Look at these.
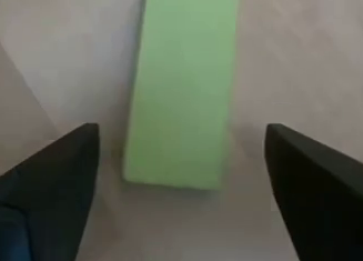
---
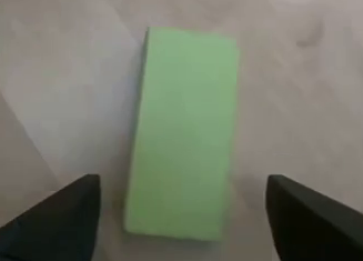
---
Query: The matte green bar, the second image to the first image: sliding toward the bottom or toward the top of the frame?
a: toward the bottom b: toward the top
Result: b
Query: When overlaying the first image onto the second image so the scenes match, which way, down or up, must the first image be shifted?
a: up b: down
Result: b
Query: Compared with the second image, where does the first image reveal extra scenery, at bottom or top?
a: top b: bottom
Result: b
